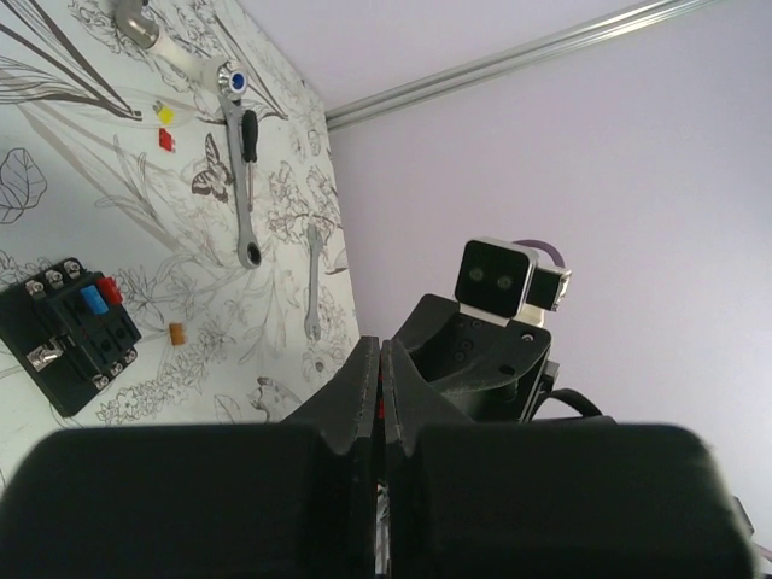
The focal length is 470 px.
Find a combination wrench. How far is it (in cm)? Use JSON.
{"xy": [313, 284], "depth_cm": 68.1}
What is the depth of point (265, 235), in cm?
58.5
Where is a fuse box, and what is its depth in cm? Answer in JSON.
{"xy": [66, 332], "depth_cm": 28.9}
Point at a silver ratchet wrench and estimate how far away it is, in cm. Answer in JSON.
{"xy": [238, 169], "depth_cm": 54.8}
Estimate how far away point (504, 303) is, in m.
0.281
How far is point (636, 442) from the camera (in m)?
0.033
